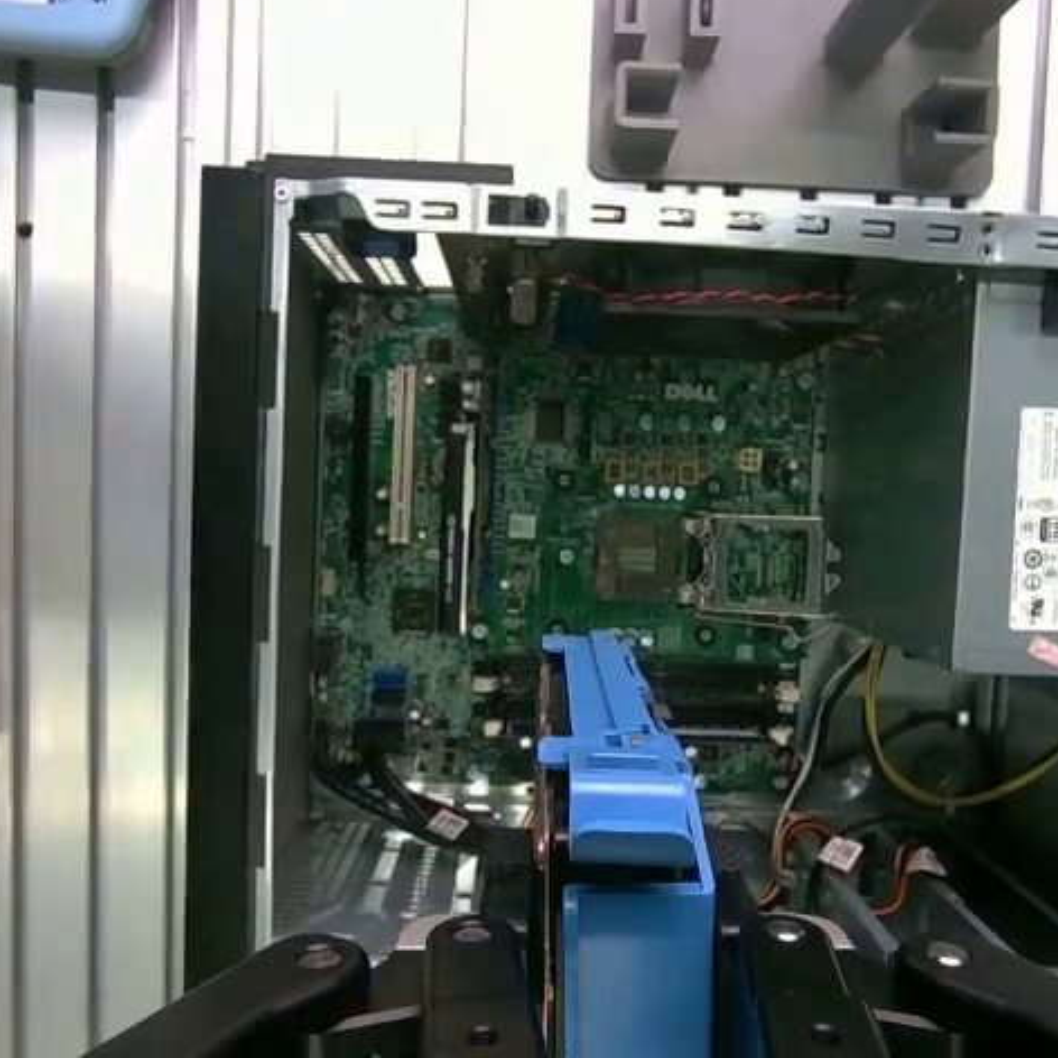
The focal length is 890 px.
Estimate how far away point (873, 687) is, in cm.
42.9
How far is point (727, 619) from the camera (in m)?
0.445
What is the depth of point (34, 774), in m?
0.459
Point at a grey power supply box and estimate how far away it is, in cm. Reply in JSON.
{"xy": [1005, 485], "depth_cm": 30.8}
